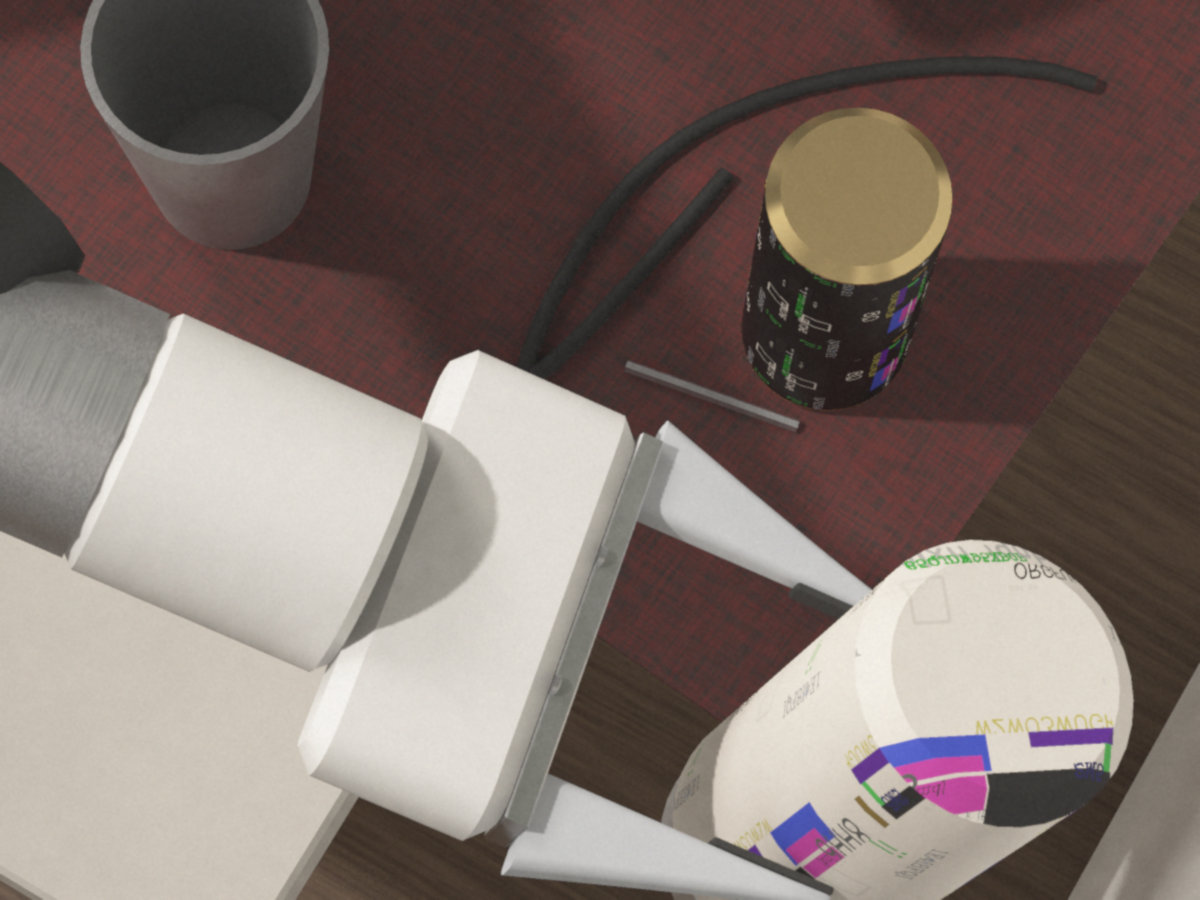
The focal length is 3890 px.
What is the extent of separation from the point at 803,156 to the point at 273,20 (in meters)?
0.180

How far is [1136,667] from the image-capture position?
191.4 cm

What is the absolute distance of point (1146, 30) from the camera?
1.259 meters

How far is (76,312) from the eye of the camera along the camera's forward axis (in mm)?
863

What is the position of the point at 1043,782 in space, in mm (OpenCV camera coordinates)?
(96, 72, 840)

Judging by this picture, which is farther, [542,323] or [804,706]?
[542,323]

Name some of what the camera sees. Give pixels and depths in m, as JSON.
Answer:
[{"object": "cup", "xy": [213, 106], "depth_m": 1.241}]

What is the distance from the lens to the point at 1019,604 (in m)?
0.854

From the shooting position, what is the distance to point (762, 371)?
47.64 inches

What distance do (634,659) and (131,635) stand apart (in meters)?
0.155

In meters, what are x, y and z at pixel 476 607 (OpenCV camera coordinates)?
(-0.028, 0.036, 0.884)

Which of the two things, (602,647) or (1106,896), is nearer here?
(1106,896)

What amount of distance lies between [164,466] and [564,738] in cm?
105.5

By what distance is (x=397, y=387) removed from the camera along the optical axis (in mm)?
1221

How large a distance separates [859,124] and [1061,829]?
84.7 cm

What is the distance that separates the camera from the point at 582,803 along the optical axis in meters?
0.883

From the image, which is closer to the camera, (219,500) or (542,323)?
(219,500)

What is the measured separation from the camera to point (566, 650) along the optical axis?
0.891 m
